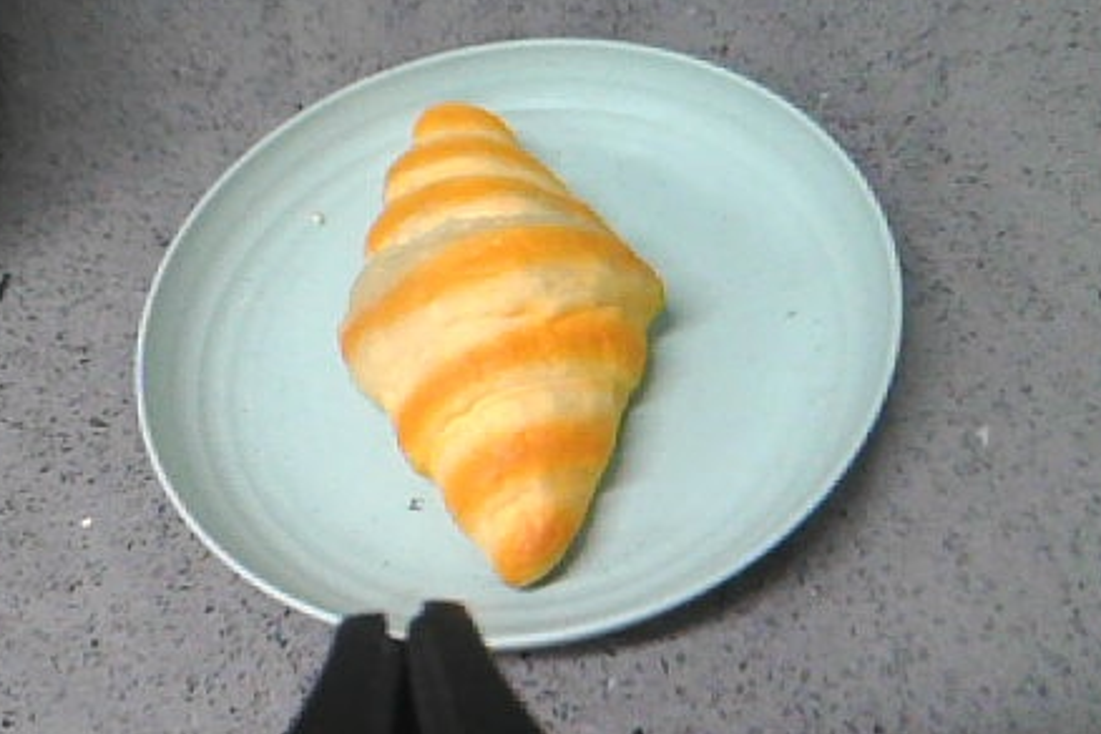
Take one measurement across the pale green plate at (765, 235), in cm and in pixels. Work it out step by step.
Physical span ≈ 19.5 cm
Opposite edges: (156, 280), (881, 397)
Span in pixels = √((881 - 156)² + (397 - 280)²) = 734 px
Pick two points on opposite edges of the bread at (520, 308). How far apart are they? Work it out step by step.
Physical span ≈ 7.2 cm
Opposite edges: (398, 431), (604, 224)
Span in pixels = √((604 - 398)² + (431 - 224)²) = 292 px
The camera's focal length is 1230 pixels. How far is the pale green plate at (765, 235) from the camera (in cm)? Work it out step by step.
Depth = focal length × physical span / span in pixels = 1230 × 19.5 / 734 = 32.7 cm
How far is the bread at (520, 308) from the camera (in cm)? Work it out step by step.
Depth = focal length × physical span / span in pixels = 1230 × 7.2 / 292 = 30.3 cm
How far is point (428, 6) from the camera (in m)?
0.445
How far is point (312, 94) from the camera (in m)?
0.429
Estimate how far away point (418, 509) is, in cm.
31.6
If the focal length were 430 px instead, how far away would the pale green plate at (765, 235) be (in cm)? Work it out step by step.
Depth = focal length × physical span / span in pixels = 430 × 19.5 / 734 = 11.4 cm
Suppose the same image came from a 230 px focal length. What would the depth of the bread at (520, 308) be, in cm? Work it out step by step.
Depth = focal length × physical span / span in pixels = 230 × 7.2 / 292 = 5.7 cm
